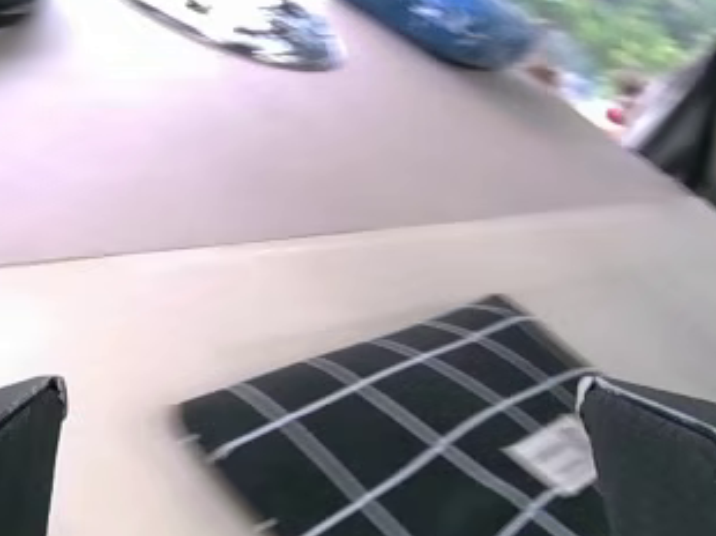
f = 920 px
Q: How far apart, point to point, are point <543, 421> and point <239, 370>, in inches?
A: Estimated: 4.2 in.
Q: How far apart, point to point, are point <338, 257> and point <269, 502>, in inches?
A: Estimated: 5.9 in.
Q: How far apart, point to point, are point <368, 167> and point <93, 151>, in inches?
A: Estimated: 6.3 in.
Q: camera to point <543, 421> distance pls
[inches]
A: Estimated at 12.3 in.
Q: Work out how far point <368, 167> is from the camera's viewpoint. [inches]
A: Its depth is about 18.1 in.
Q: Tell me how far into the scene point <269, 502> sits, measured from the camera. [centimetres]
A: It's about 23.0 cm away.
